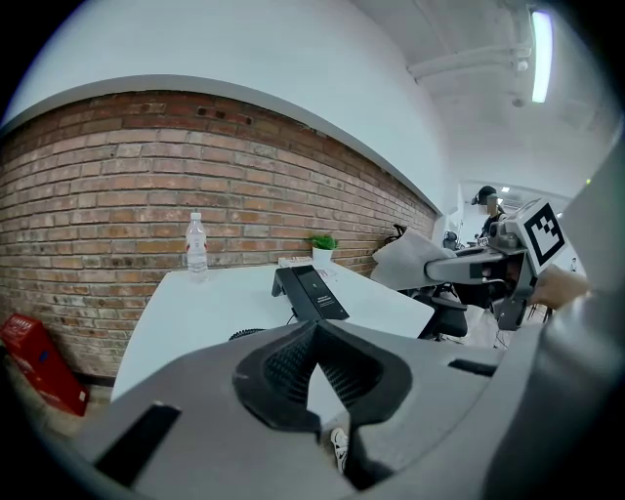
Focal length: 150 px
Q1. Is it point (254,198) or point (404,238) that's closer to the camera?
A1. point (404,238)

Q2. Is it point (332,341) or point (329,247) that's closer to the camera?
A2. point (332,341)

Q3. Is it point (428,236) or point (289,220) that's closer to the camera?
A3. point (289,220)

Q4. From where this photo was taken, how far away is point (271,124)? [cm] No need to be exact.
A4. ~52 centimetres

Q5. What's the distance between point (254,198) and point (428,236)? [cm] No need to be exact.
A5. ~265 centimetres

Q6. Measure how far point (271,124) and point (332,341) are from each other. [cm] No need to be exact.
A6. ~78 centimetres

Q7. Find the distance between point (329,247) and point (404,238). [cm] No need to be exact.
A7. ~52 centimetres

